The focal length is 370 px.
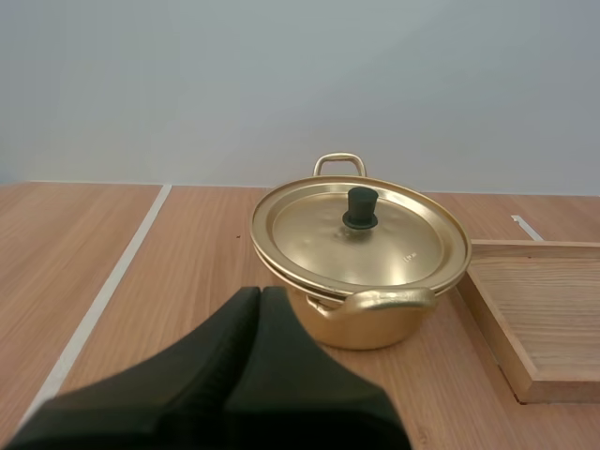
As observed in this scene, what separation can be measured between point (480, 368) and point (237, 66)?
376 mm

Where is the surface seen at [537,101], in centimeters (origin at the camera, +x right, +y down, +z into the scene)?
(28.5, -15.1, 44.5)

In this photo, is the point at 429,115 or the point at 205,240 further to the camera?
the point at 429,115

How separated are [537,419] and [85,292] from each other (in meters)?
0.355

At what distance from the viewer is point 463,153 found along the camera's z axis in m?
0.479

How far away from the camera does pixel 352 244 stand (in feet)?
0.856

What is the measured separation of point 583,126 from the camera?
466mm

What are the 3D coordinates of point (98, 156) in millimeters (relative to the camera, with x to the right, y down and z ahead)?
(-263, -86, 459)

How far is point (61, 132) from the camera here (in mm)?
439

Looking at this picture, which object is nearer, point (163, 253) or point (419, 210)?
point (419, 210)

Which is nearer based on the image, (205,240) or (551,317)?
(551,317)

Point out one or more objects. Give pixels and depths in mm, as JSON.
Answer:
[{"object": "small black knob", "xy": [361, 209], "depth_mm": 269}]

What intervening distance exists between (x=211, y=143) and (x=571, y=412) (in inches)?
16.91

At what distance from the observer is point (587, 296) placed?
32.5 cm

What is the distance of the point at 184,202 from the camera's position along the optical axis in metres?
0.449

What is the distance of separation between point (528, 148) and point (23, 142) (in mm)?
643

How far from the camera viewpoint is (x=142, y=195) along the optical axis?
1.507ft

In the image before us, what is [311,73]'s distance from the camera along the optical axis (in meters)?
0.414
